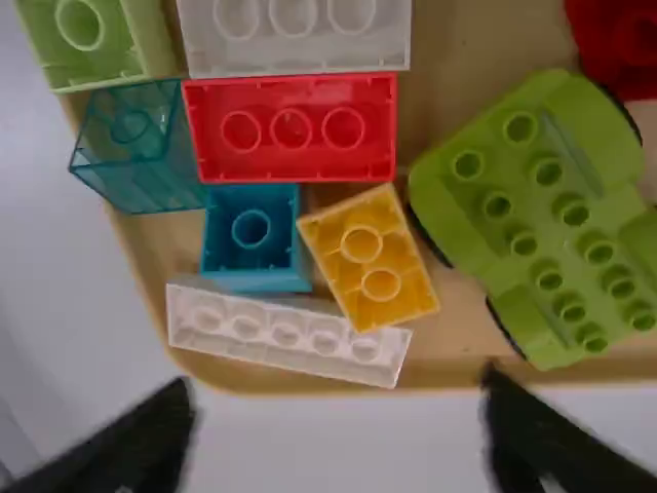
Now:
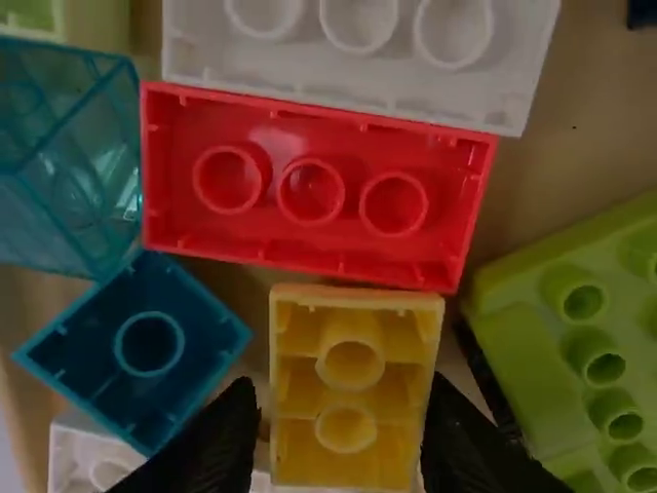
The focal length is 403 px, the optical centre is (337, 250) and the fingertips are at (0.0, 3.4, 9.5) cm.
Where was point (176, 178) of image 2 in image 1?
[211, 136]
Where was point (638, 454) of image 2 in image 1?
[541, 264]
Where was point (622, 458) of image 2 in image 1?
[533, 270]
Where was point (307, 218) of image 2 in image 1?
[293, 146]
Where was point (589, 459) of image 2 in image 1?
[511, 275]
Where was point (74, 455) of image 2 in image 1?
[179, 309]
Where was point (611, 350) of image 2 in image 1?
[497, 193]
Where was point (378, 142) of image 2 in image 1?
[324, 90]
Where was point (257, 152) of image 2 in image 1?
[254, 111]
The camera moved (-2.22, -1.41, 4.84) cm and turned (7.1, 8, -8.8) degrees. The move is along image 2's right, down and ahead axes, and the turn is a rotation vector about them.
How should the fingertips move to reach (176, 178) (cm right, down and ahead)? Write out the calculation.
Match in image 1: (211, 136)
Lens distortion: small
Without the rotation = (211, 136) rotated by (-7.1, -8, 8.8) degrees = (167, 161)
Shift in y = 161 - 178 = -17 px
Pixels from centre = 161 - 250 = -89 px
Depth = (focal length × move down - pixels from centre × move ahead) / shift = (403 × (-1.41) - (-89) × 4.84) / (-17) = (-568.23 - (-430.76)) / (-17) = -137.47 / (-17) = 8.1 cm
Right of the camera = (x - centre x) × depth / focal length = (176 - 337) × 8.1 / 403 = -3.2 cm
Down from the camera = (y - centre y) × depth / focal length = (178 - 250) × 8.1 / 403 = -1.4 cm
Offset = (right, down, depth) - fingertips = (-3.2, -1.4, 8.1) - (0.0, 3.4, 9.5) = (-3.2, -4.8, -1.4) cm
Between the fingers? no
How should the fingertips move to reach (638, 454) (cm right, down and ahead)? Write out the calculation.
Match in image 1: (541, 264)
Lens distortion: small
Without the rotation = (541, 264) rotated by (-7.1, -8, 8.8) degrees = (469, 338)
Shift in x = 469 - 638 = -169 px
Pixels from centre = 469 - 337 = 132 px
Depth = (focal length × move right - pixels from centre × move ahead) / shift = (403 × (-2.22) - 132 × 4.84) / (-169) = (-894.66 - 638.88) / (-169) = -1533.54 / (-169) = 9.1 cm
Right of the camera = (x - centre x) × depth / focal length = (638 - 337) × 9.1 / 403 = 6.8 cm
Down from the camera = (y - centre y) × depth / focal length = (454 - 250) × 9.1 / 403 = 4.6 cm
Offset = (right, down, depth) - fingertips = (6.8, 4.6, 9.1) - (0.0, 3.4, 9.5) = (6.8, 1.2, -0.4) cm
Between the fingers? no
